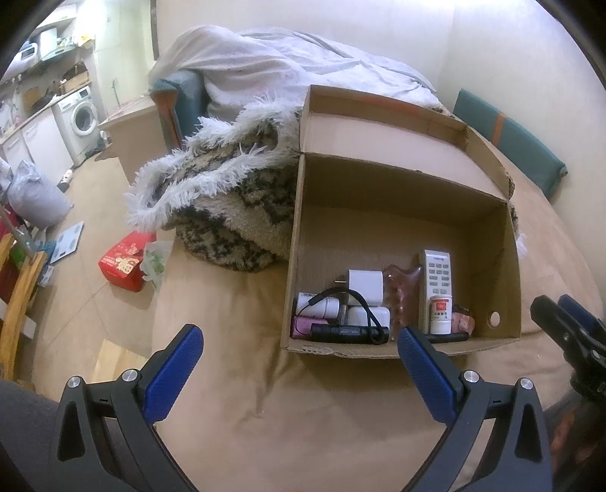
closer to viewer the point at (x=481, y=237) vs the point at (x=324, y=379) ... The point at (x=324, y=379)
estimated depth of the point at (x=233, y=195) ... 27.6 cm
the point at (x=247, y=150) depth (from camera) ... 28.0 cm
the point at (x=187, y=302) z distance from camera ... 26.9 cm
closer one (the point at (x=144, y=282), the point at (x=325, y=360)) ... The point at (x=325, y=360)
